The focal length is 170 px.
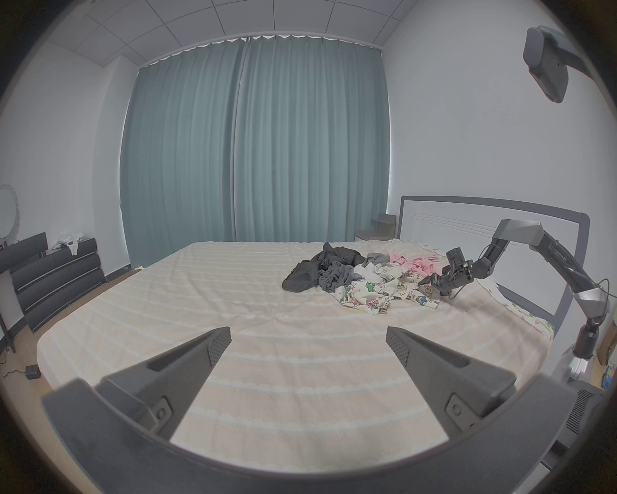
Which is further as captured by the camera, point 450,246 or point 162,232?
point 162,232

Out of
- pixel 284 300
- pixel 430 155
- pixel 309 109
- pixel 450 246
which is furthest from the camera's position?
pixel 309 109

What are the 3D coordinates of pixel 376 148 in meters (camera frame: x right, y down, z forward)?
(0.769, -1.100, 1.608)

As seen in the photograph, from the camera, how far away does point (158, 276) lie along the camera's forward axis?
0.686 m

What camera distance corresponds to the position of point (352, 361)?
0.332 meters

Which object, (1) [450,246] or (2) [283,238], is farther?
(2) [283,238]

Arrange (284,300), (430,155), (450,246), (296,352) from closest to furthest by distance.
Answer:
(296,352)
(284,300)
(450,246)
(430,155)

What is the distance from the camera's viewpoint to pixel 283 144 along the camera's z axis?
1487 mm

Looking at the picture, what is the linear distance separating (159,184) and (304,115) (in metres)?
1.762

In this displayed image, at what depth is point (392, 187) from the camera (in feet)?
5.399

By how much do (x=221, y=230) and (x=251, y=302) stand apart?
1.337 metres

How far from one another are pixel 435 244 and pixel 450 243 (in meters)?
0.135

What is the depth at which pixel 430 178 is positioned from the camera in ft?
3.542

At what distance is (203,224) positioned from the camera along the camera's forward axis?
63.09 inches

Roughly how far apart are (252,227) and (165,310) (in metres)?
1.309

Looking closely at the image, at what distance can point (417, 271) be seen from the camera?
25.93 inches

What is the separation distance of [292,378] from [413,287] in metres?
0.585

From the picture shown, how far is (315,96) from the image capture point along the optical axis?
4.564 ft

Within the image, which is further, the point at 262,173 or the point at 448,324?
the point at 262,173

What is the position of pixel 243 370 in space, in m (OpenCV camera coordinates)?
(-0.142, 0.271, 0.301)

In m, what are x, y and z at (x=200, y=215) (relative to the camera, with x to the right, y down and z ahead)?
(-1.146, -0.336, 1.573)

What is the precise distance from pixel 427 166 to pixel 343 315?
136.9 cm

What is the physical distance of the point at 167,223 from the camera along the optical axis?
1559 mm
